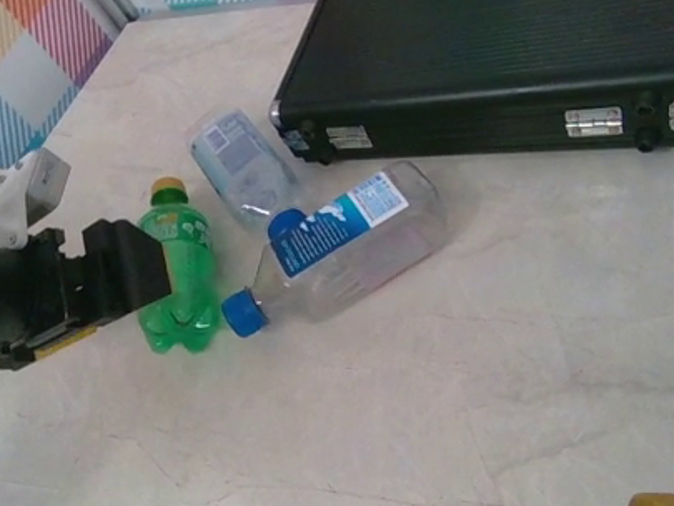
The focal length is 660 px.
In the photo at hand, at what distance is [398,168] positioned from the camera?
444mm

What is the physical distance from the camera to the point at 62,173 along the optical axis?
0.407 m

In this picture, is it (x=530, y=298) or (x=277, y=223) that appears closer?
(x=530, y=298)

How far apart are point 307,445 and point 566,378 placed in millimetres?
160

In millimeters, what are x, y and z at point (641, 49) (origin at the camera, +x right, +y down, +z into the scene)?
(174, -116, 396)

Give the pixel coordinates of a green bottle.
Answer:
[177, 285]

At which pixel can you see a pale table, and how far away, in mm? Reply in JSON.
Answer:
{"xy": [473, 438], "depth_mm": 371}

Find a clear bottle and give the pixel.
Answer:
(348,237)

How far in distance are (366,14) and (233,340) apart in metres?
0.275

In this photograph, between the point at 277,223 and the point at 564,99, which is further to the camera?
the point at 277,223

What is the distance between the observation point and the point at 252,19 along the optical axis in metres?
0.721

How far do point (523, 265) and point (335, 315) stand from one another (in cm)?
12.8

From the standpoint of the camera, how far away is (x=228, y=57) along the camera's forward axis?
0.697 metres

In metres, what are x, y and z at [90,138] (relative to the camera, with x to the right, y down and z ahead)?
(-0.277, -0.128, 0.721)

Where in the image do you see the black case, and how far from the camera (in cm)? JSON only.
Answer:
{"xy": [523, 22], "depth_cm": 44.9}

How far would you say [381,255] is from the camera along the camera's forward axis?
430 mm

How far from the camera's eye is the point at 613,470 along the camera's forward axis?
0.336 meters

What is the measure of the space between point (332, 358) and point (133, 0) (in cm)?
64.9

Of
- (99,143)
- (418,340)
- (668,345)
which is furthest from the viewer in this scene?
(99,143)

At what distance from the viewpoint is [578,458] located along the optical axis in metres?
0.345

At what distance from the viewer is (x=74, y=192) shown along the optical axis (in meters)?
0.675
